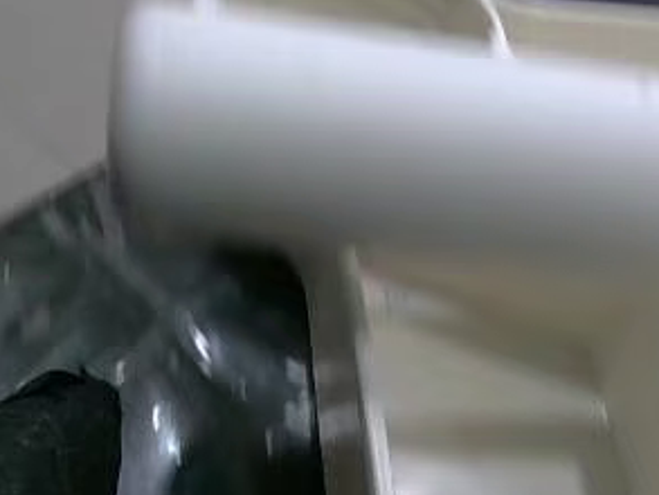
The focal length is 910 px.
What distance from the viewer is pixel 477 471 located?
0.718 feet

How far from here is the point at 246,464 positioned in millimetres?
219

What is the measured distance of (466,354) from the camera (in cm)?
24.2

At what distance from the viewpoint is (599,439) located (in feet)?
0.748
